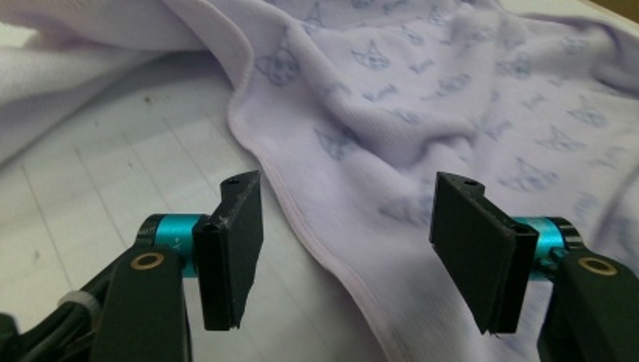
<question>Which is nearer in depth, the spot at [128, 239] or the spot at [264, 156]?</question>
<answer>The spot at [128, 239] is in front.</answer>
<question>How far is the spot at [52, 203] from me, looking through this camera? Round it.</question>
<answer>About 13 centimetres.</answer>
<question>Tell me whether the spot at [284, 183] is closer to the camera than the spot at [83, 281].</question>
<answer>No</answer>
